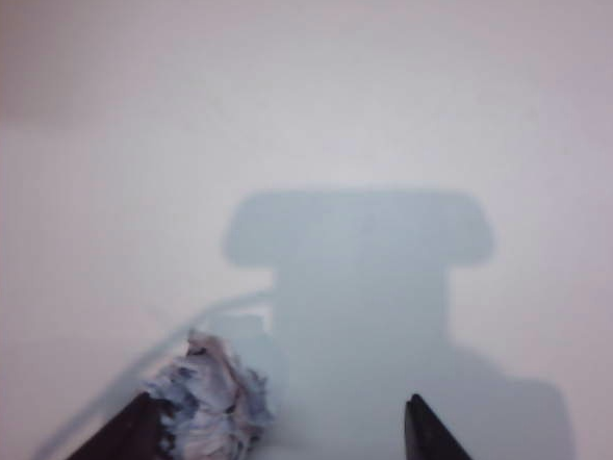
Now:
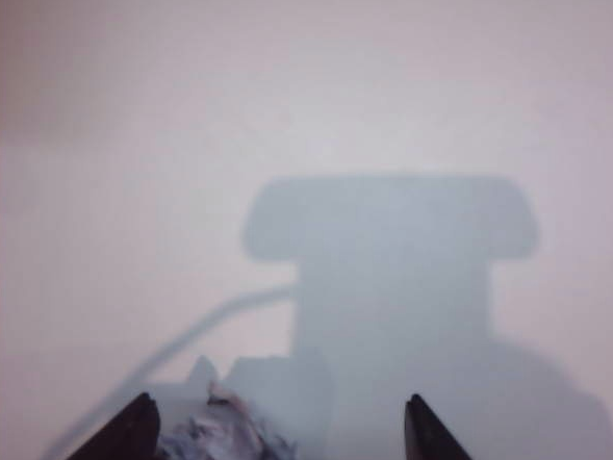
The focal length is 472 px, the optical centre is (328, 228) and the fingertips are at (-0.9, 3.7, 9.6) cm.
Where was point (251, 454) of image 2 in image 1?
[225, 393]
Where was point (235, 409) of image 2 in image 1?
[212, 357]
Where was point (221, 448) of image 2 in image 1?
[198, 386]
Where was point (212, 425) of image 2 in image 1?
[191, 367]
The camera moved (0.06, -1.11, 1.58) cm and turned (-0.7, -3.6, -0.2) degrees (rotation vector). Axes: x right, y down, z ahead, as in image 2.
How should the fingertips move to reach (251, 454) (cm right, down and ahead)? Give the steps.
In image 1: (225, 393)
Lens distortion: small
Without the rotation = (225, 393) rotated by (0.7, 3.6, 0.2) degrees = (255, 384)
Disparity in y = 384 - 454 = -70 px
Pixels from centre = 384 - 228 = 156 px
Depth = (focal length * move down - pixels from centre * move ahead) / disparity = (472 * (-1.11) - 156 * 1.58) / (-70) = (-523.92 - 246.48) / (-70) = -770.4 / (-70) = 11.0 cm
Right of the camera = (x - centre x) * depth / focal length = (251 - 328) * 11.0 / 472 = -1.8 cm
Down from the camera = (y - centre y) * depth / focal length = (454 - 228) * 11.0 / 472 = 5.3 cm
Offset = (right, down, depth) - fingertips = (-1.8, 5.3, 11.0) - (-0.9, 3.7, 9.6) = (-0.9, 1.6, 1.4) cm
Is that point where the fingertips would close? no
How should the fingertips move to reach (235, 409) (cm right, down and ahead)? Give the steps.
In image 1: (212, 357)
Lens distortion: small
Without the rotation = (212, 357) rotated by (0.7, 3.6, 0.2) degrees = (243, 349)
Disparity in y = 349 - 409 = -60 px
Pixels from centre = 349 - 228 = 121 px
Depth = (focal length * move down - pixels from centre * move ahead) / disparity = (472 * (-1.11) - 121 * 1.58) / (-60) = (-523.92 - 191.18) / (-60) = -715.1 / (-60) = 11.9 cm
Right of the camera = (x - centre x) * depth / focal length = (235 - 328) * 11.9 / 472 = -2.3 cm
Down from the camera = (y - centre y) * depth / focal length = (409 - 228) * 11.9 / 472 = 4.6 cm
Offset = (right, down, depth) - fingertips = (-2.3, 4.6, 11.9) - (-0.9, 3.7, 9.6) = (-1.4, 0.9, 2.3) cm
Is that point where the fingertips would close? no
